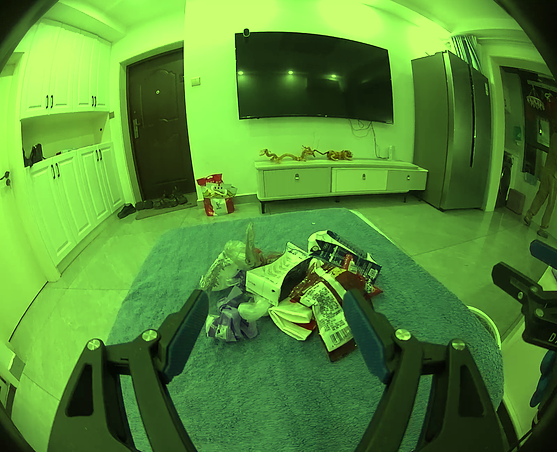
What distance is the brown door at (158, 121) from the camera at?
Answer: roughly 7.1 feet
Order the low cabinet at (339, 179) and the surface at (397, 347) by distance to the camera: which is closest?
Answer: the surface at (397, 347)
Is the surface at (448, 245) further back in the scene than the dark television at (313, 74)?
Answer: no
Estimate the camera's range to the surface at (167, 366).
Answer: roughly 0.2 feet
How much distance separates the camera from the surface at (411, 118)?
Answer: roughly 6.0 feet
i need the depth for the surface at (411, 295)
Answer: roughly 1.0 feet
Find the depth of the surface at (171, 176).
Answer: roughly 8.2 feet
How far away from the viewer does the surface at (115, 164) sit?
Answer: roughly 6.9 feet
